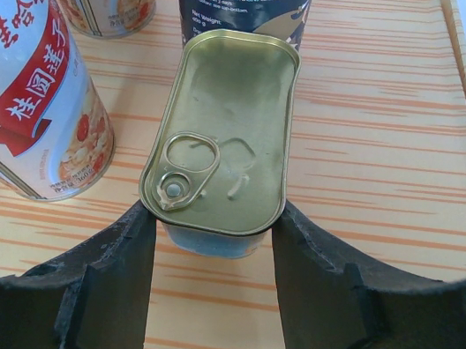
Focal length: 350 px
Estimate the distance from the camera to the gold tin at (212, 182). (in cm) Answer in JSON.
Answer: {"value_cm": 13.2}
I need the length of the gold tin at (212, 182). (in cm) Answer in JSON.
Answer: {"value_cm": 10.3}
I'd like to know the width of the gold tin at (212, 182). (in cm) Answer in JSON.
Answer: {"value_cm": 5.3}
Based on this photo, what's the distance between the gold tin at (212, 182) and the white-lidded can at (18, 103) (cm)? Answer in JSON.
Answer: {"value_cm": 7.4}
